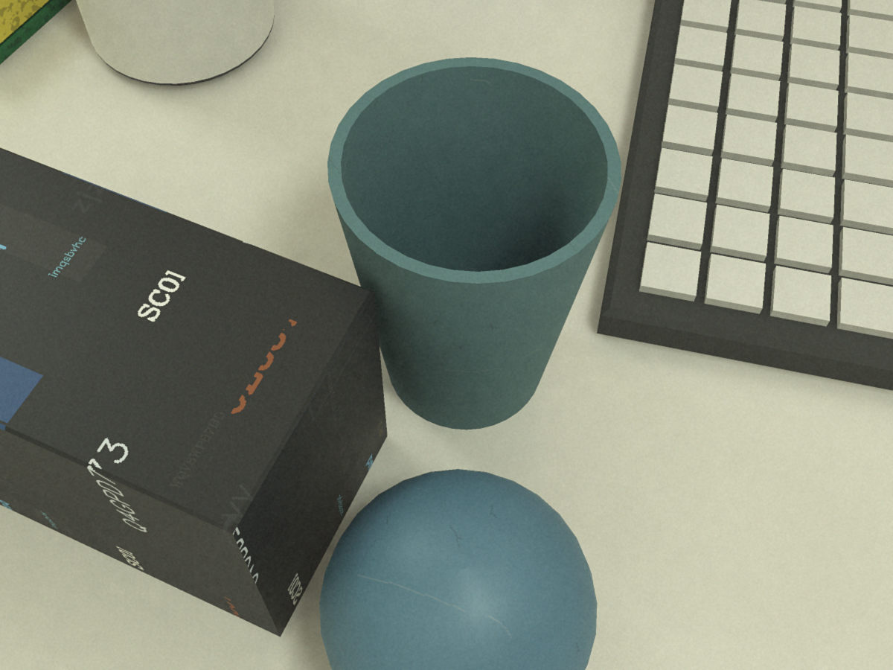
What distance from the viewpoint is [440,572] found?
210 mm

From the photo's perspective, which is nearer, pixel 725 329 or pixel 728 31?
pixel 725 329

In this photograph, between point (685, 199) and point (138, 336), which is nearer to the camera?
point (138, 336)

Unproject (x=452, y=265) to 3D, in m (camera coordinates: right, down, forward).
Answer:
(0.002, -0.020, 0.303)

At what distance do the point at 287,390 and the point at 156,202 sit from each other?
145mm

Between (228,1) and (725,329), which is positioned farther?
(228,1)

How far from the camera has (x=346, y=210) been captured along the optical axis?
22.5cm

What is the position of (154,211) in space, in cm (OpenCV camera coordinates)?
(-6.8, -2.9, 24.2)

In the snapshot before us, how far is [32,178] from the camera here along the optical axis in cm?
24.7

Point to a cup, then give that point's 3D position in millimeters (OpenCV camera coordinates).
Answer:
(474, 207), at (8, -35, 285)

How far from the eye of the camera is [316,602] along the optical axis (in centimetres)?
27.0

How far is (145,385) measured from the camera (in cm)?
21.8

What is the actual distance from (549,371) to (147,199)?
0.468ft

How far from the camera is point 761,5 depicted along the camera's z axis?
1.195ft

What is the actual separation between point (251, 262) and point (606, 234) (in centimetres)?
13.8

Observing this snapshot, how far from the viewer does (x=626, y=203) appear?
322 mm

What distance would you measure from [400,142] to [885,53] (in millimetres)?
192

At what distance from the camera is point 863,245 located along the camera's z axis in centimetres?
31.0
